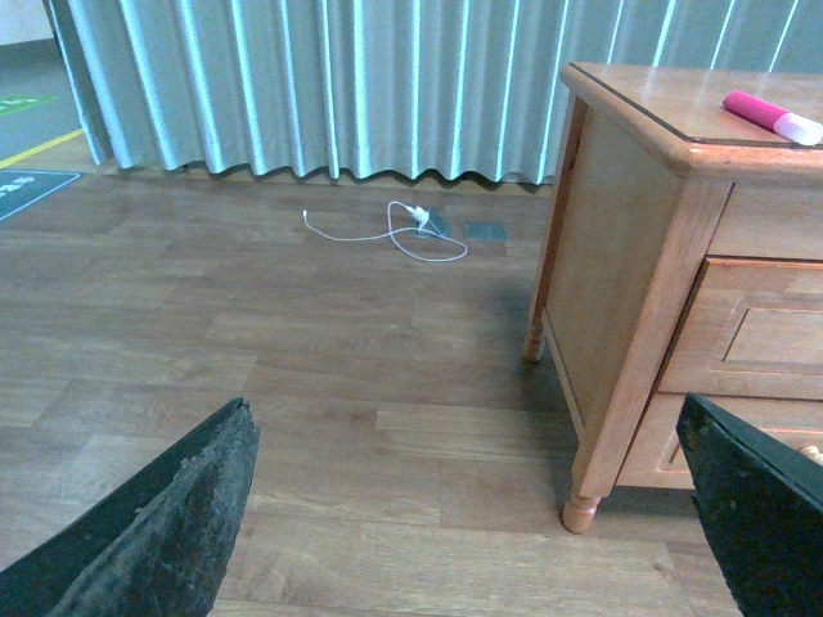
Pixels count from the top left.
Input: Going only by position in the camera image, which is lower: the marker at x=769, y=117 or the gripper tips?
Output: the gripper tips
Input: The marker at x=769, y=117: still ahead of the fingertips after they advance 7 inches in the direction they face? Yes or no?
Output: yes
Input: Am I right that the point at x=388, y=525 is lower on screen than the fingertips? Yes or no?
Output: yes
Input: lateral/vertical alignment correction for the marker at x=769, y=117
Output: right by 10.8 inches, up by 0.1 inches
